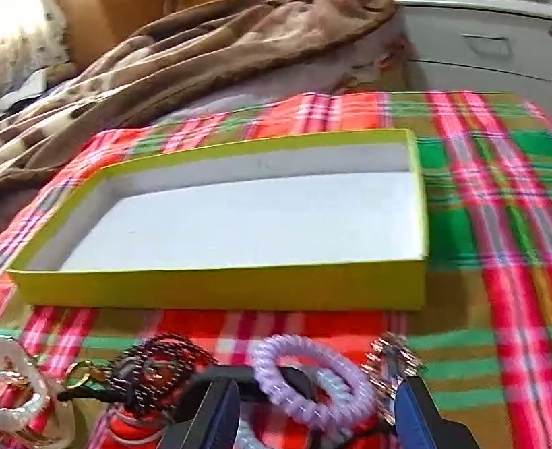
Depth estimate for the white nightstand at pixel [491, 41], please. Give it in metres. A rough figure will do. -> Roughly 0.75 meters
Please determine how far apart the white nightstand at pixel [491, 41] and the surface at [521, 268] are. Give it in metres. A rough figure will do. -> Roughly 0.77 meters
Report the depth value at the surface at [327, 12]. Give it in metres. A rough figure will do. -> Roughly 0.88 meters
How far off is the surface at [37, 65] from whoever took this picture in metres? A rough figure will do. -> Roughly 2.20 meters
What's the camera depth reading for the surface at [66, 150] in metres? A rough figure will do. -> Roughly 0.61 meters
